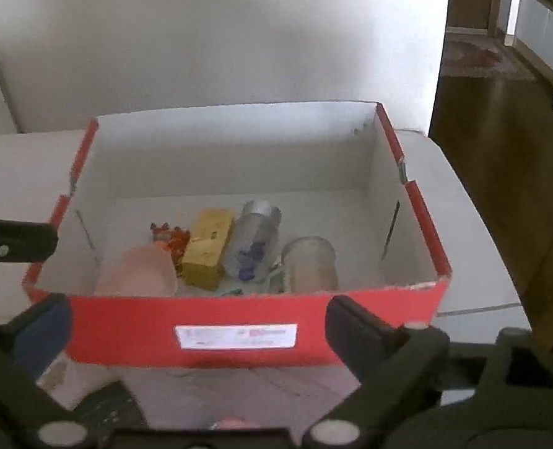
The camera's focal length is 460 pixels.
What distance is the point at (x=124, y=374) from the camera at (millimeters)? 348 millimeters
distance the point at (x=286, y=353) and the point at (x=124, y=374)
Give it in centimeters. 13.2 centimeters
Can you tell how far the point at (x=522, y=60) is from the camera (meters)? 2.496 meters
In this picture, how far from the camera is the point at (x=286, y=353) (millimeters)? 336 millimeters
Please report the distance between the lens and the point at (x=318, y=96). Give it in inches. 51.5 inches
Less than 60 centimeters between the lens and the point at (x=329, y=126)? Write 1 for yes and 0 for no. 1
